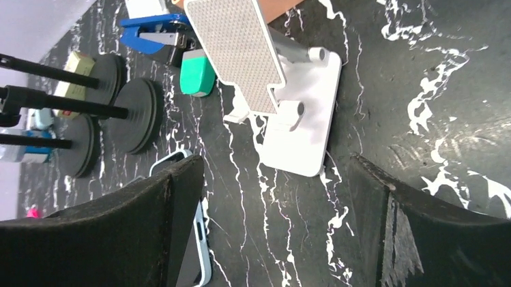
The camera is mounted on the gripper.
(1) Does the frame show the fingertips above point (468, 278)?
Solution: Yes.
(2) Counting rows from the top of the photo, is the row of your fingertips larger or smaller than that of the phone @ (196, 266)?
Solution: The row number is smaller for the fingertips.
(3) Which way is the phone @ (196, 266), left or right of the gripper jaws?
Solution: Looks like left.
